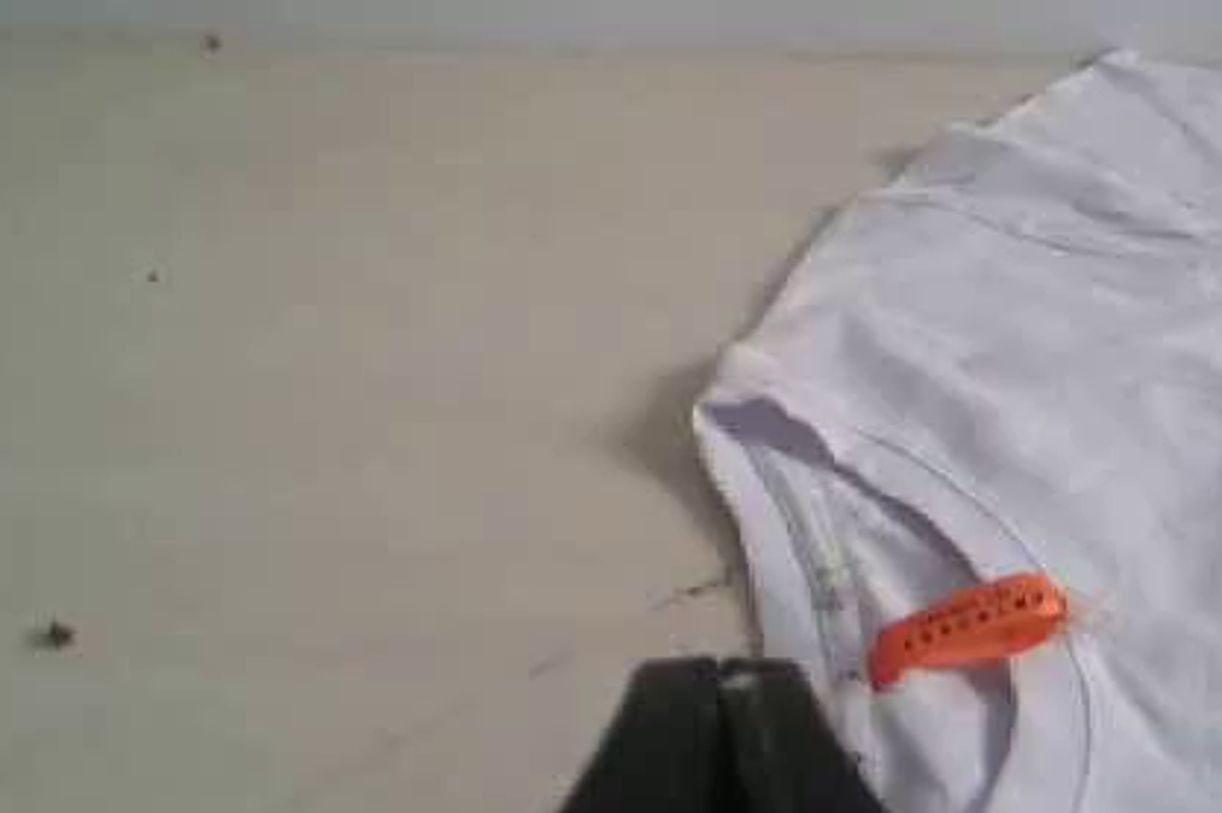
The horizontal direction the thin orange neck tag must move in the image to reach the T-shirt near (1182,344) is right.
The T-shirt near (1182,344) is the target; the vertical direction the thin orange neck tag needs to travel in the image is up.
